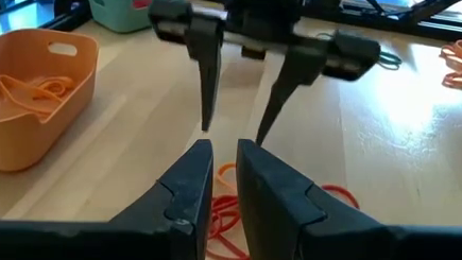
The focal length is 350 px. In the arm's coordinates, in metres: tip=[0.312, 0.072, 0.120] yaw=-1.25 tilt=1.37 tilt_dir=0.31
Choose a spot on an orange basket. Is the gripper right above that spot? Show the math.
Orange basket: pixel (5, 108)
Spot straight below the gripper: below the picture
Offset right in the picture ~ -0.183 m
Offset up in the picture ~ 0.196 m
Picture right, in the arm's axes = (cos(yaw), sin(yaw)) = (cos(-1.25), sin(-1.25)) = (0.315, -0.949)
Picture up, in the arm's axes = (-sin(yaw), cos(yaw)) = (0.949, 0.315)
Move = offset right * picture right + offset up * picture up = -0.183 * (0.315, -0.949) + 0.196 * (0.949, 0.315) = (0.128, 0.235) m
Goal = tip + move = (0.312, 0.072) + (0.128, 0.235) = (0.440, 0.307) m
Distance to move = sqrt(0.128**2 + 0.235**2) = 0.268 m
Lined up (within 0.02 m)? 0.268 >= 0.02, so no
